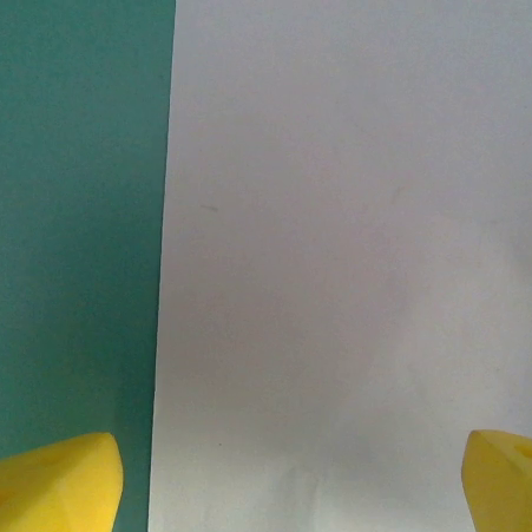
Suppose the folder located at <25, 236> gets nudged to the left in the picture; would it end up more centred?
A) no
B) yes
A

To carry the file located at <401, 261> over to the folder located at <25, 236>, should the arm head toward the right side of the frame?
A) yes
B) no
B

Which side edge of the frame is the file located at <401, 261> closest to: right or left?
A) right
B) left
A

